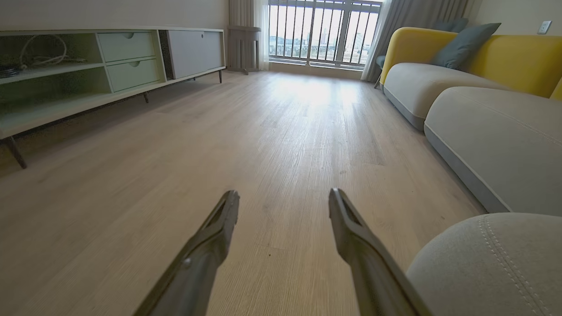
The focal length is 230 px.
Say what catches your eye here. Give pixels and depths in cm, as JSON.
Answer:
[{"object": "sofa", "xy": [491, 132], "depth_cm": 77.0}]

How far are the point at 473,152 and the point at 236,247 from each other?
3.047 ft

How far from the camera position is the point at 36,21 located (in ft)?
3.502

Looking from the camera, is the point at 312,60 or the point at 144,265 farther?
the point at 312,60

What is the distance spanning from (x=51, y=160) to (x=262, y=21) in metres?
2.948

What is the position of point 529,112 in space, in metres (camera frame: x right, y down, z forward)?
(0.851, -0.156, 0.734)

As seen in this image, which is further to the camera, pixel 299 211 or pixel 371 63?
pixel 371 63

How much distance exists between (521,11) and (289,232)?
8.543 feet

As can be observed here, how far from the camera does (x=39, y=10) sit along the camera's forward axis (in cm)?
107.2

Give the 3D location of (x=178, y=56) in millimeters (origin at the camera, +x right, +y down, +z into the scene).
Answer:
(-754, -750, 1652)

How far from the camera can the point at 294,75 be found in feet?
10.540

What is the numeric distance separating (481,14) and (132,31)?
3169mm

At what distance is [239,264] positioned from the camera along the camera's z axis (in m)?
0.581

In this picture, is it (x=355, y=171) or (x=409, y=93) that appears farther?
(x=409, y=93)

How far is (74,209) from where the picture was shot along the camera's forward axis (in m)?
0.714

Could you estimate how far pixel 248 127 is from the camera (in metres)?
1.411

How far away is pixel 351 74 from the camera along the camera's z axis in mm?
3274

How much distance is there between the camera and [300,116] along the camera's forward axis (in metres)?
1.648
